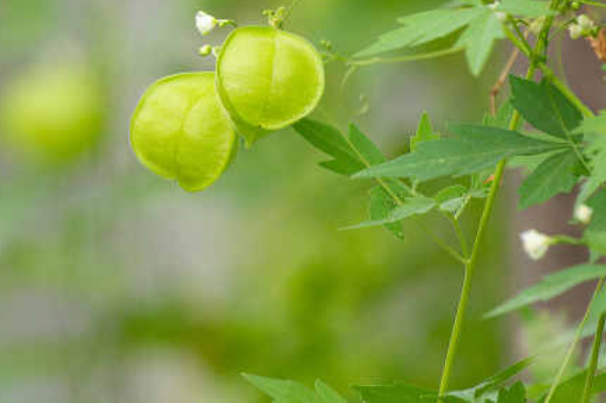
- How much distance separates the camera from the green leaf at x=461, y=153? Roughly is fine.
- 293 mm
- How far away does the green seed pod at x=184, y=130 sit from the point where this was shot? Roughly is fine.
- 338 mm
- How long would a straight line from the green leaf at x=461, y=153 to the green seed pod at x=184, y=130 be? Roughly is fine.
- 76 mm
- depth of the surface at x=140, y=130
Roughly is fine.
- 346 mm
- I'd like the distance from the camera to the surface at x=268, y=72. Roughly is fine.
- 324 mm
